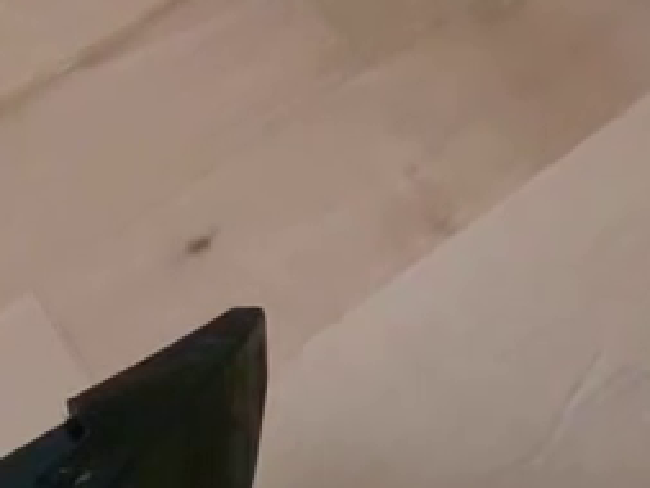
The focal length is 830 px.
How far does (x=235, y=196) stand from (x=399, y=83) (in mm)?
50

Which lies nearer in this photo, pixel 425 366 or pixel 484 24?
pixel 425 366

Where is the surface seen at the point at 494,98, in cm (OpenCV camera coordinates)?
(4.3, -3.7, 20.6)

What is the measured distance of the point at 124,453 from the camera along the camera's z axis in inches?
2.80

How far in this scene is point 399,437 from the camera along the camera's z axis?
0.596 ft

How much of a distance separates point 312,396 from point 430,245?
4.4 centimetres

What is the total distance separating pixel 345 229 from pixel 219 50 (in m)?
0.06

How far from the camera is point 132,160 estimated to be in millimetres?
208

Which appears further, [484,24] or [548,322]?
[484,24]

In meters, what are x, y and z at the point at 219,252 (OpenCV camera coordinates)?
(-0.024, 0.002, 0.198)

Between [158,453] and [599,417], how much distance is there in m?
0.13

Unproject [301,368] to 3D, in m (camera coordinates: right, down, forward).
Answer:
(-0.005, 0.028, 0.188)

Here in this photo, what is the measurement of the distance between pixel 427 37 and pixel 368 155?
37mm

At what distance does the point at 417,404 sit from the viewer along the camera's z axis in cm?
18.4

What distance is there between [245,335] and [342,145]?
11.2 cm

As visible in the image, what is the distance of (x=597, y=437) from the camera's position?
178 millimetres

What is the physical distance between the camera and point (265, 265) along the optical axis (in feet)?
0.65

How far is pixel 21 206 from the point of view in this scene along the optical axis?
20.5 centimetres

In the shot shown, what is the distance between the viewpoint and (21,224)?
20.4 cm

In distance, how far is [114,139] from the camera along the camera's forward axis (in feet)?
0.69

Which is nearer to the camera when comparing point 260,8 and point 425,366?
point 425,366
